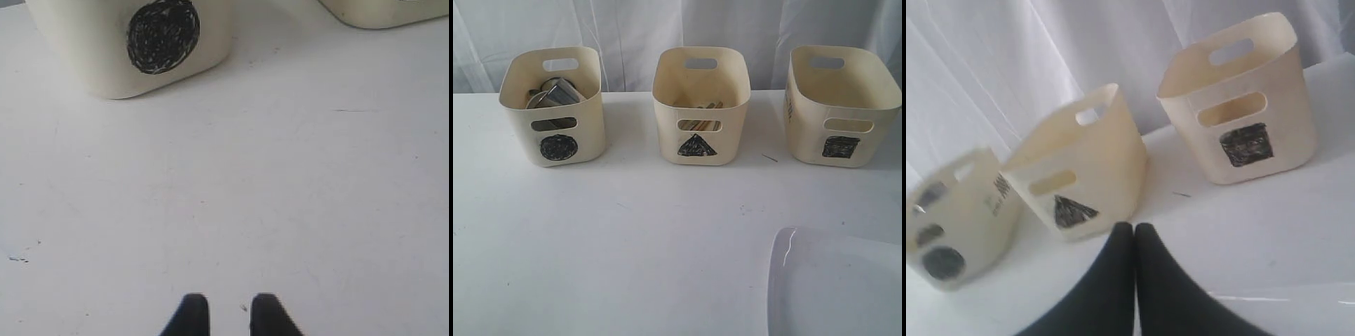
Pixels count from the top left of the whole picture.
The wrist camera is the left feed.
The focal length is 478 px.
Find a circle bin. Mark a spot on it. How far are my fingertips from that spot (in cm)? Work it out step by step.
Where the fingertips would meet: at (228, 328), depth ≈ 12.0 cm
Circle bin: at (156, 48), depth ≈ 40.0 cm
Forward = object depth - fingertip depth = 40.0 - 12.0 = 28.0 cm
Right of the fingertips ≈ -5.7 cm
Down from the fingertips ≈ -15.9 cm
Total distance = sqrt(forward^2 + right^2 + down^2) = sqrt(28.0^2 + (-5.7)^2 + (-15.9)^2) = 32.7 cm
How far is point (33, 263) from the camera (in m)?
0.30
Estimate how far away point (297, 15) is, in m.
0.53
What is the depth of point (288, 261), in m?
0.28
